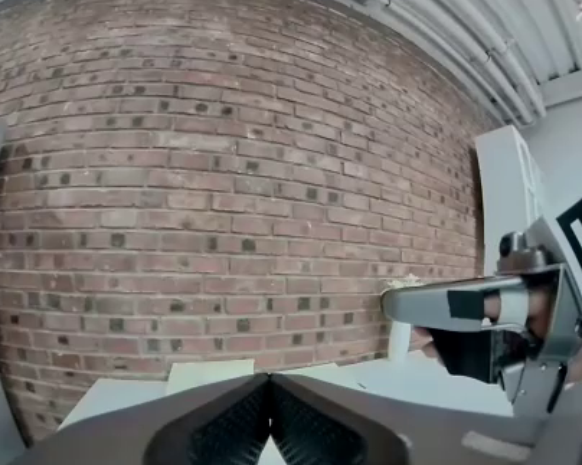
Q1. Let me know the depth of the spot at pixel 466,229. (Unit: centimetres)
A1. 109.5 cm

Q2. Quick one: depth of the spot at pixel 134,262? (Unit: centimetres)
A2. 50.1 cm

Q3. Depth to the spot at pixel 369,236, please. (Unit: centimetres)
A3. 79.8 cm

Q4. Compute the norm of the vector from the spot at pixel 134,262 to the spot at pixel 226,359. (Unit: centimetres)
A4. 38.9 cm

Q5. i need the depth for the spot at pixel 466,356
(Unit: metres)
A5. 0.134 m

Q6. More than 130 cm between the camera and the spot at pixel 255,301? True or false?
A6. false

